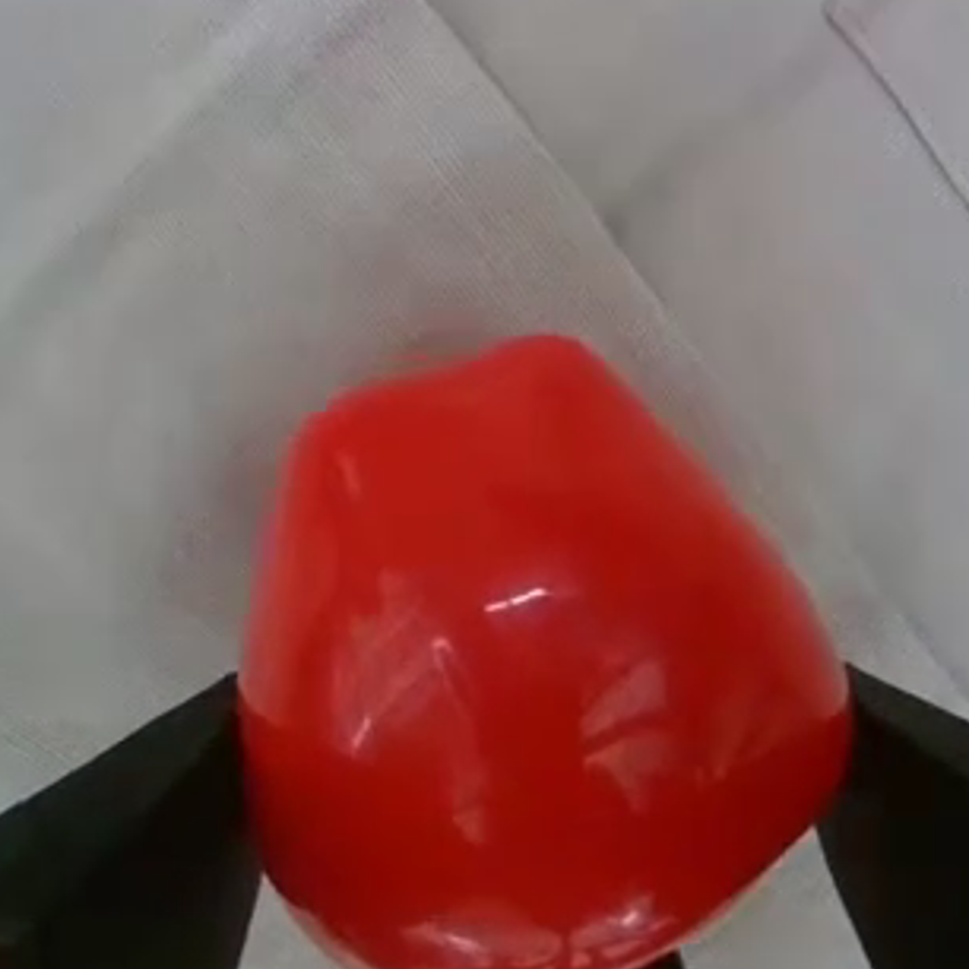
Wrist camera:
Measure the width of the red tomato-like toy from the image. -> around 5.1cm
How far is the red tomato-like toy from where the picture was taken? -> around 7.9cm
